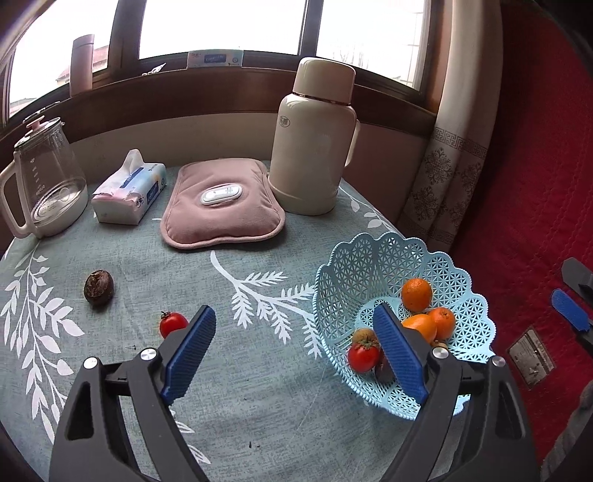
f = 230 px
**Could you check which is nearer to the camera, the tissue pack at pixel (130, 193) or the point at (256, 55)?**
the tissue pack at pixel (130, 193)

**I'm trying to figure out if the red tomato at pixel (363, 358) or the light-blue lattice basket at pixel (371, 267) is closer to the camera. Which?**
the red tomato

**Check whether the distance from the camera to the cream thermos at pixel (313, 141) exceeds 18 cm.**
yes

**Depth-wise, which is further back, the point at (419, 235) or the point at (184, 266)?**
the point at (419, 235)

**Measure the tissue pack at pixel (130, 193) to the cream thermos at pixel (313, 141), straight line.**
~28.0 cm

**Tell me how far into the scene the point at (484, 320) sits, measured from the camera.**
~18.5 cm

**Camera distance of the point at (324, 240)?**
~32.0 cm

